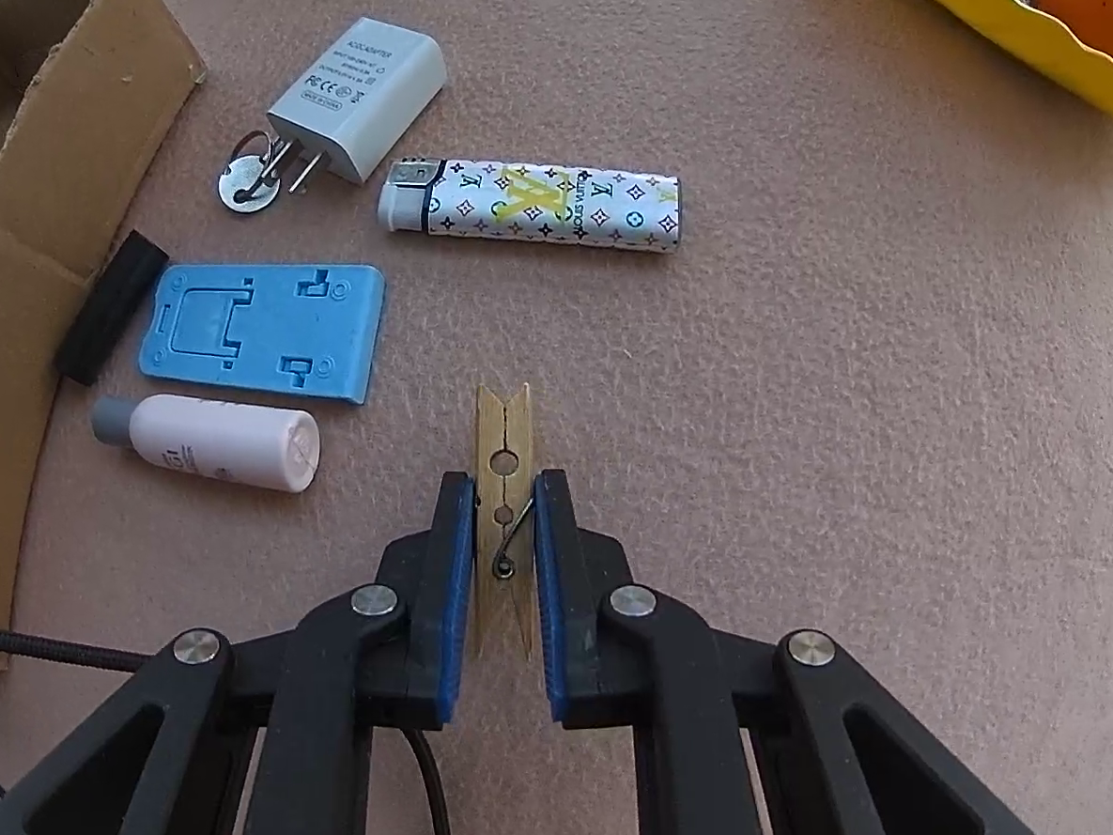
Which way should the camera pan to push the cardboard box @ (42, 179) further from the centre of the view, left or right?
right
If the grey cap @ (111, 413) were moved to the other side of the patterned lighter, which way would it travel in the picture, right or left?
right
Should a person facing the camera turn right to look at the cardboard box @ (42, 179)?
yes
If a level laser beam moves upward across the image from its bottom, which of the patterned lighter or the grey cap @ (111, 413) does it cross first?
the grey cap
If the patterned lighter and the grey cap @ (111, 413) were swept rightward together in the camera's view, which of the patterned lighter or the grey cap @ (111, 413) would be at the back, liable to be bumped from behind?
the grey cap
